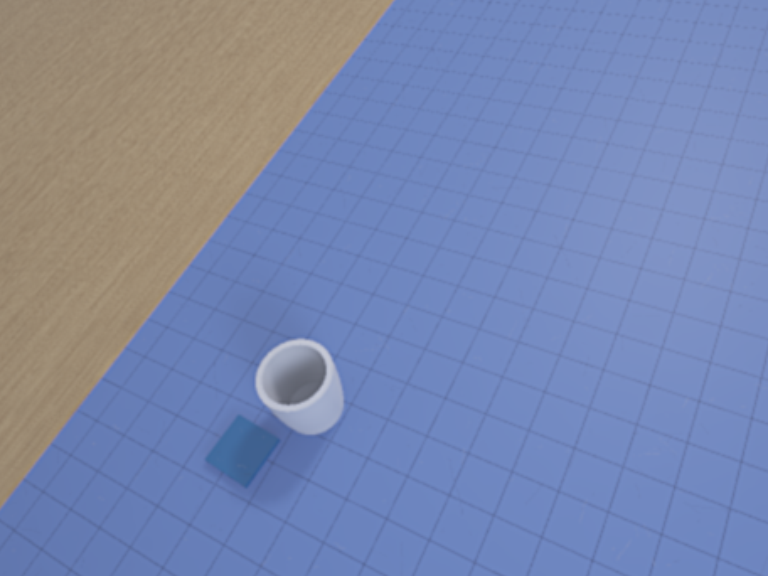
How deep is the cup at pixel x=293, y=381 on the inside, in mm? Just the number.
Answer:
56
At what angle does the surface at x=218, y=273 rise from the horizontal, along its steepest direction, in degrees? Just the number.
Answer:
0
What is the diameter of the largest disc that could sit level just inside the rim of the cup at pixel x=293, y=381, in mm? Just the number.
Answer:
54
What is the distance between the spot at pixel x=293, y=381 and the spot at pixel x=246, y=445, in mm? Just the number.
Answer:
66
